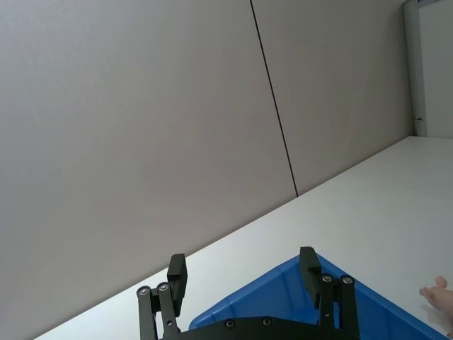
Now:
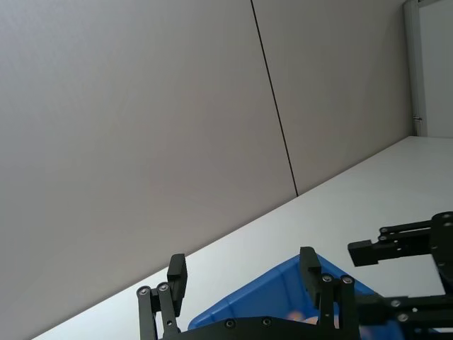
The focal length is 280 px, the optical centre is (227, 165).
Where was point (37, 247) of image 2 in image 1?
[37, 248]
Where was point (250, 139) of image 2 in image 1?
[250, 139]
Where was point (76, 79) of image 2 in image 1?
[76, 80]
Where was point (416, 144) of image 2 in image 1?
[416, 144]
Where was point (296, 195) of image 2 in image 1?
[296, 195]
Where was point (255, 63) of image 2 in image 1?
[255, 63]
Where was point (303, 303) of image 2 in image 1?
[303, 303]
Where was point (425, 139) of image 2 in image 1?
[425, 139]
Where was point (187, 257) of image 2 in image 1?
[187, 257]
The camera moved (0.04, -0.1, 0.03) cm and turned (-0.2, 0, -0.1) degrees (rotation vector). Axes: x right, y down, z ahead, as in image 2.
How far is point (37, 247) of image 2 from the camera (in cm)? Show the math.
Match in image 1: (37, 248)
Lens distortion: small
Without the rotation = (37, 248) rotated by (0.2, 0, 0.1) degrees = (37, 247)
Disparity in x = 37 − 37 = 0 px, too small to triangulate
Depth by eye ≈ 43.3 cm
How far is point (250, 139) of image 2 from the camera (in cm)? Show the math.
Match in image 1: (250, 139)
Lens distortion: small
Without the rotation = (250, 139) rotated by (0.2, 0, 0.1) degrees = (250, 138)
Disparity in y = 138 − 139 = -1 px, too small to triangulate
Depth by eye ≈ 57.8 cm
